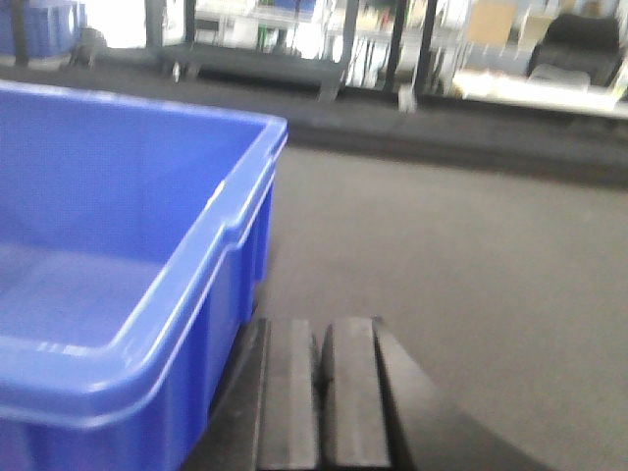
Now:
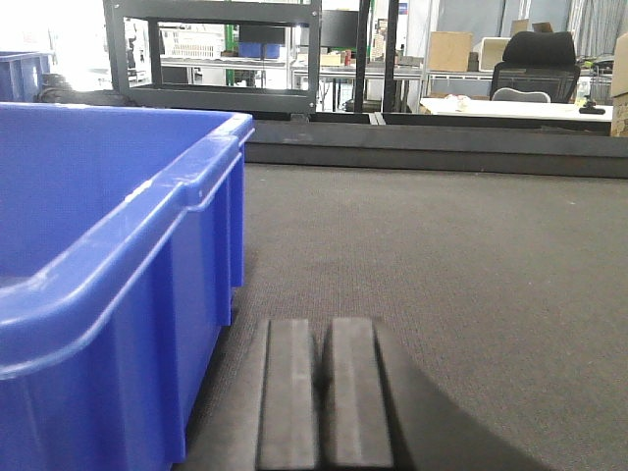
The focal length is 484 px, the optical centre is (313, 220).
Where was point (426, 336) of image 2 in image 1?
[427, 346]
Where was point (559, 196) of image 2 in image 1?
[576, 207]
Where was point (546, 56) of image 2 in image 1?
[588, 41]
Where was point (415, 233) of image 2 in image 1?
[429, 235]
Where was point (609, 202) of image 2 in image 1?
[625, 218]
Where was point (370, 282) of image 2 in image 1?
[381, 285]
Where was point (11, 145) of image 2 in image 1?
[61, 133]
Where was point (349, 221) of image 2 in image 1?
[367, 216]
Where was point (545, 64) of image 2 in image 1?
[586, 49]
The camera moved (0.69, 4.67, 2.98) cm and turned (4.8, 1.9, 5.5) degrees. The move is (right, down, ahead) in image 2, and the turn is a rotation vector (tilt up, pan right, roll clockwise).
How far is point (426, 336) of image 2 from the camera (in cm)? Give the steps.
Same point in image 1: (427, 346)
Lens distortion: small
Without the rotation = (427, 346) rotated by (-4.8, -1.9, -5.5) degrees = (426, 378)
Shift in y = 378 - 336 = 42 px
Pixels from centre = 378 - 220 = 158 px
Depth = (focal length · move down - pixels from centre · move ahead) / shift = (484 · 4.67 - 158 · 2.98) / 42 = (2260.28 - 470.84) / 42 = 1789.44 / 42 = 42.6 cm
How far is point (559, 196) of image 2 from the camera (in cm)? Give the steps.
Same point in image 1: (576, 207)
Lens distortion: small
Without the rotation = (576, 207) rotated by (-4.8, -1.9, -5.5) degrees = (555, 223)
Shift in y = 223 - 196 = 27 px
Pixels from centre = 223 - 220 = 3 px
Depth = (focal length · move down - pixels from centre · move ahead) / shift = (484 · 4.67 - 3 · 2.98) / 27 = (2260.28 - 8.94) / 27 = 2251.34 / 27 = 83.4 cm
